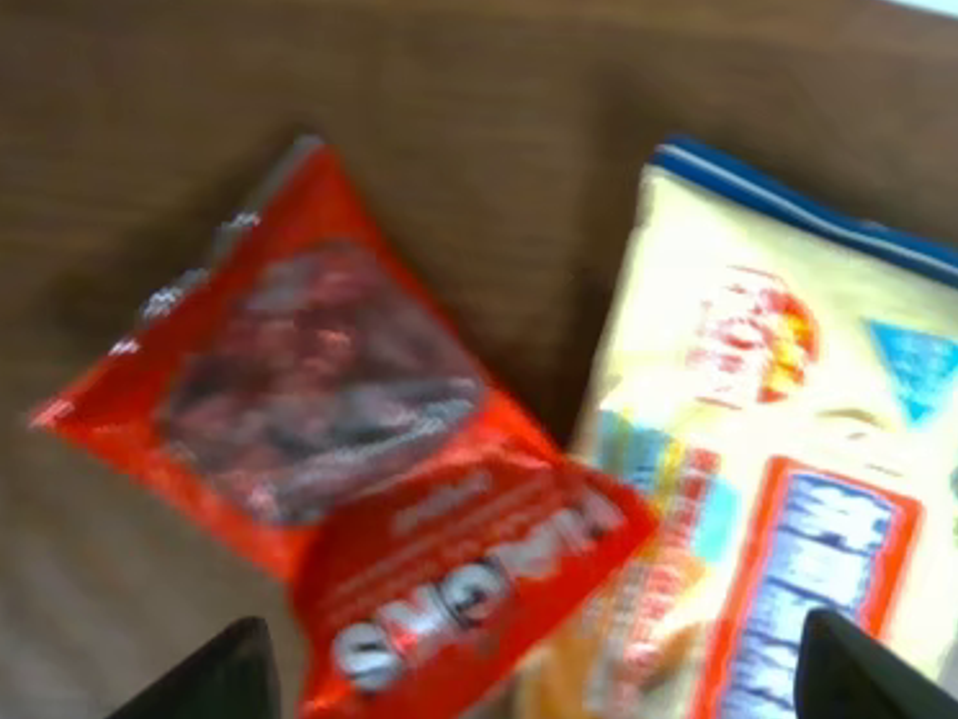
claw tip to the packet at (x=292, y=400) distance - 15.3 cm
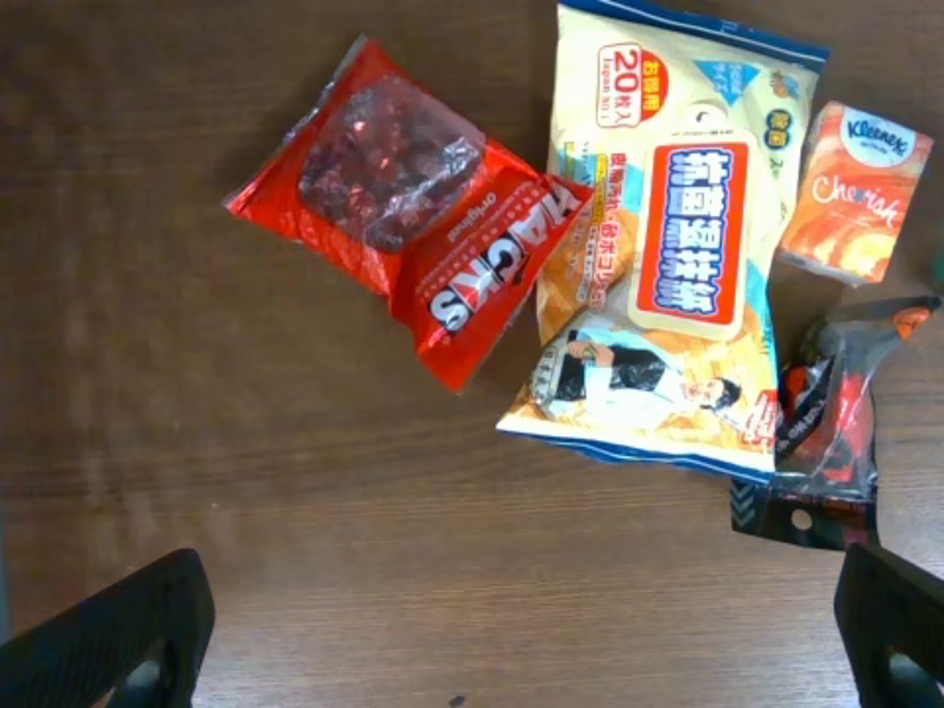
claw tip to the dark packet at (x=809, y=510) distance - 26.8 cm
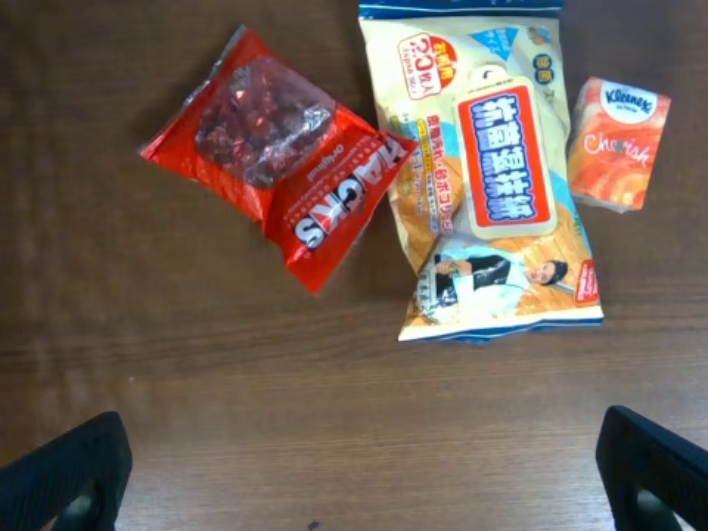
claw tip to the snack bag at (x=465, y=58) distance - 26.7 cm
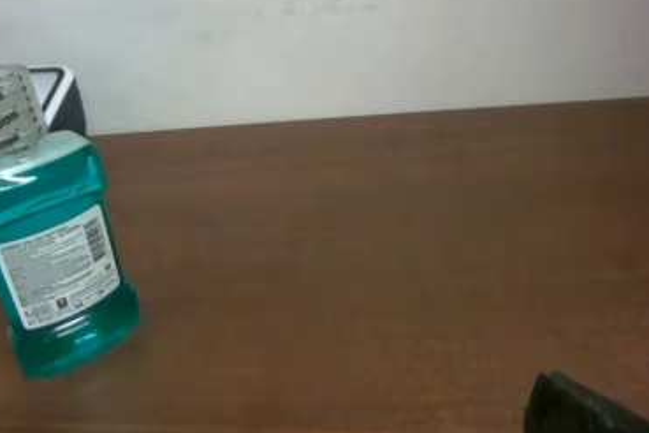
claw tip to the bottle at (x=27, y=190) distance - 21.6 cm
